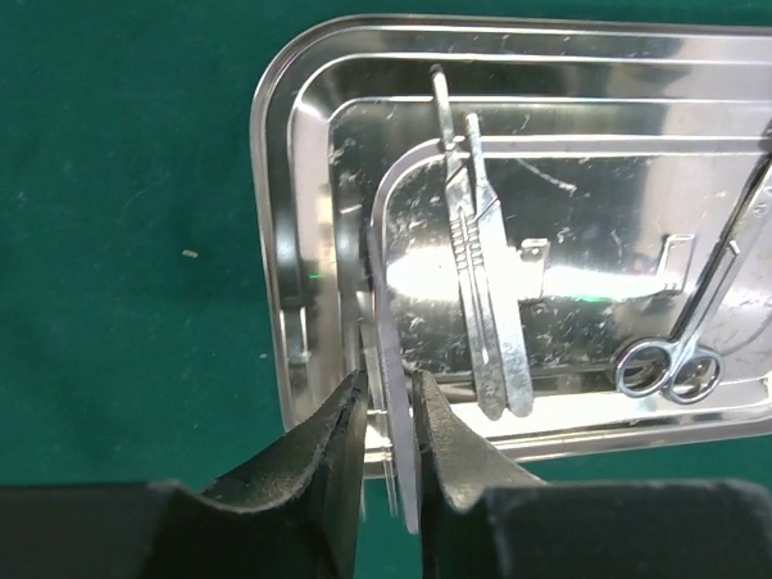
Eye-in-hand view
lateral correction for the scissors @ column 688, row 360 ... right
lateral correction for the shiny steel tray @ column 629, row 134 ... right
the shiny steel tray @ column 629, row 134 ahead of fingertips along the gripper's axis ... 0.074 meters
the scissors @ column 688, row 360 depth (from camera) ... 0.213 meters
